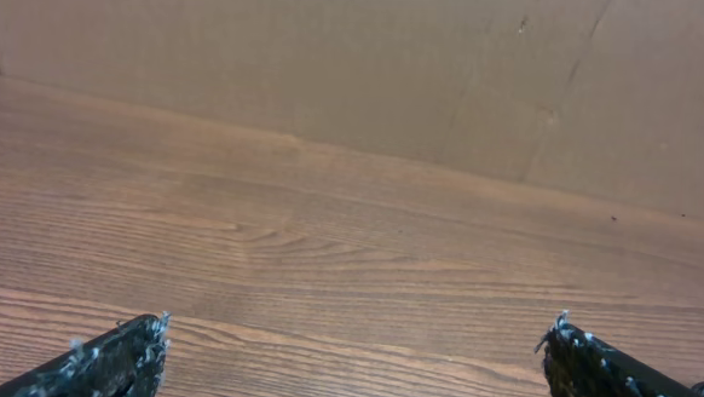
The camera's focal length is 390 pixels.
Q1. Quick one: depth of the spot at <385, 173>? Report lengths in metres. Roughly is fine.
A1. 0.56 m

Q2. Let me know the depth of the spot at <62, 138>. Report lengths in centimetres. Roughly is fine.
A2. 47 cm

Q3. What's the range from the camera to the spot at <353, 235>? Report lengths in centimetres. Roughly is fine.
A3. 42 cm

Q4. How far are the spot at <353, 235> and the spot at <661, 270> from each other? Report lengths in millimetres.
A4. 403 mm

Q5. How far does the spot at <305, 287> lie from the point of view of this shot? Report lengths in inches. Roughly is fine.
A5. 13 in

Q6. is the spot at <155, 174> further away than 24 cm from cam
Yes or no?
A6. yes

